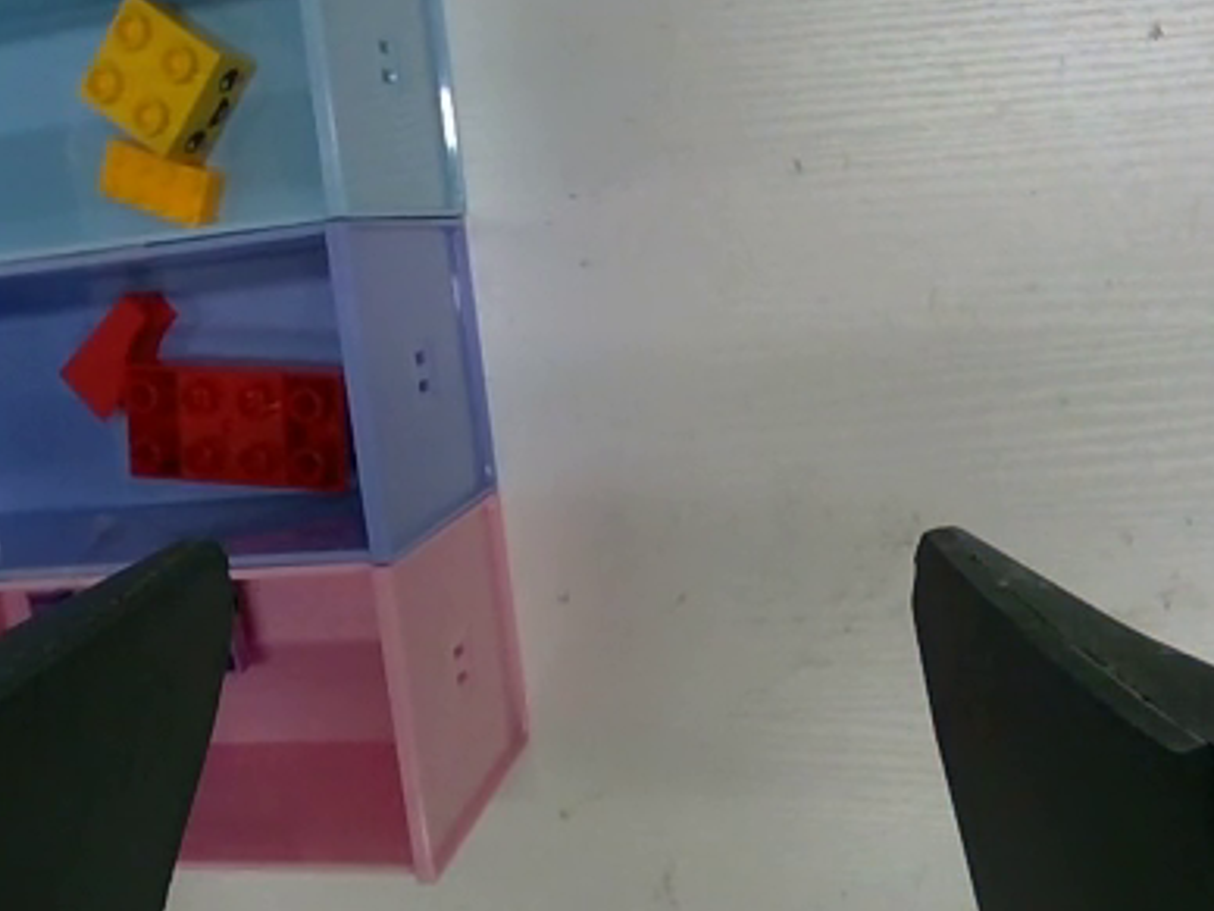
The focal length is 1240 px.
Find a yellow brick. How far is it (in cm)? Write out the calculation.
Pixel: (164, 79)
Endpoints: (131, 135), (195, 28)
Span in pixels = √((195 − 131)² + (135 − 28)²) = 125 px
Actual span ≈ 3.2 cm
Distance from the camera = focal length × actual span ÷ span in pixels = 1240 × 3.2 ÷ 125 = 31.7 cm
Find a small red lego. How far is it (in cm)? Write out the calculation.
Pixel: (129, 330)
Endpoints: (83, 398), (159, 294)
Span in pixels = √((159 − 83)² + (398 − 294)²) = 129 px
Actual span ≈ 3.5 cm
Distance from the camera = focal length × actual span ÷ span in pixels = 1240 × 3.5 ÷ 129 = 33.6 cm
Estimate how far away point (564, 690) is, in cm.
34.1
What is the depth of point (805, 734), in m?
0.327
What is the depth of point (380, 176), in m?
0.277
